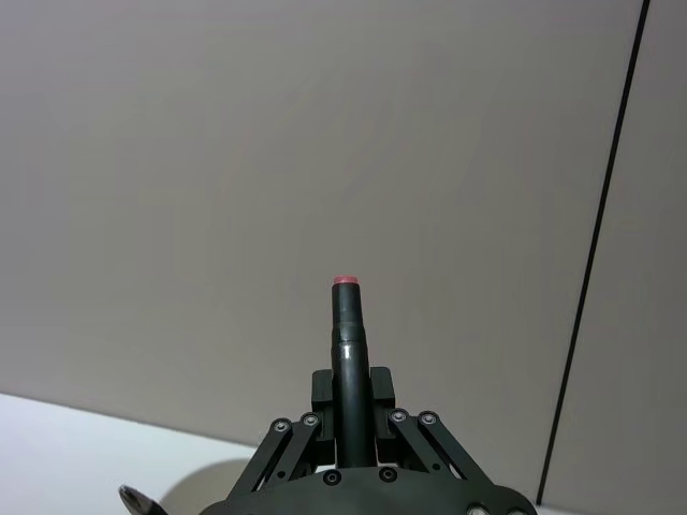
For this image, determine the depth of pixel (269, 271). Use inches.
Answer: The depth is 14.6in.
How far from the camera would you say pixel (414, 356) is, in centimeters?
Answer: Pixel (414, 356) sits about 35.9cm away.
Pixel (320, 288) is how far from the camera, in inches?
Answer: Looks like 14.3in.
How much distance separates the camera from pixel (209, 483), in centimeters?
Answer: 24.7cm, roughly.
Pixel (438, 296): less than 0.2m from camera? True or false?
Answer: False
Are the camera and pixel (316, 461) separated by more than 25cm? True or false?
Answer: False
